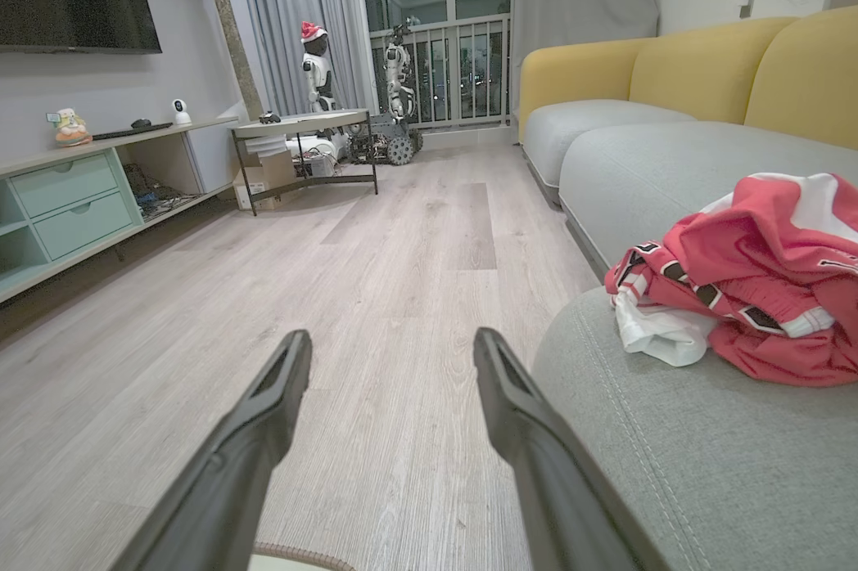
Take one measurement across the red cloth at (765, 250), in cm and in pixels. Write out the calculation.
Actual size ≈ 15.4 cm
Edges: (755, 378), (772, 174)
Size in the image = sqrt((772 - 755)^2 + (378 - 174)^2) = 205 px
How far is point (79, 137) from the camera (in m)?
1.868
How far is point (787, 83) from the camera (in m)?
1.216
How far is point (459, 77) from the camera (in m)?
3.745
